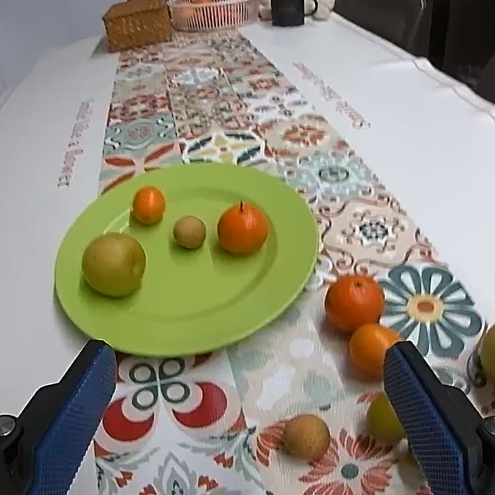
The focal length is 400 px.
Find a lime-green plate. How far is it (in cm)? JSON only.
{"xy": [197, 301], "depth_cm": 29.4}
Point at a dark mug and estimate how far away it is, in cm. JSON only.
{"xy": [288, 0], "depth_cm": 85.0}
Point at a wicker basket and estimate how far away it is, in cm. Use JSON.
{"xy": [140, 21], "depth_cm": 82.4}
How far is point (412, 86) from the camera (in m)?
0.583
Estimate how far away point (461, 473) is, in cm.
6.2
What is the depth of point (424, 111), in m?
0.518
